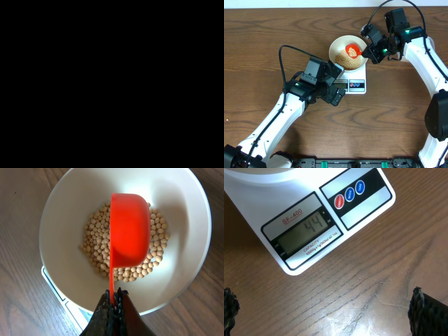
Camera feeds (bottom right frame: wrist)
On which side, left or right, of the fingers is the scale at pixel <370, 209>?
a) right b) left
a) right
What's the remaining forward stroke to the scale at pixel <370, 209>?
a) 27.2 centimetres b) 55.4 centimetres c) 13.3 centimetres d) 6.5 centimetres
c) 13.3 centimetres
